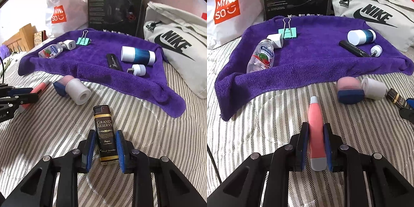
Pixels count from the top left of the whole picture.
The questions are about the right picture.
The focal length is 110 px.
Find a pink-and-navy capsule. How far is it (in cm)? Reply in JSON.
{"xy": [350, 90], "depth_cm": 13.3}
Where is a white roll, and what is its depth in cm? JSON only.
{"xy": [374, 88], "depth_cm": 13.2}
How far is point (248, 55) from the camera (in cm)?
17.4
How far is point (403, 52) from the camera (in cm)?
26.0
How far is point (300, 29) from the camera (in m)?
0.24
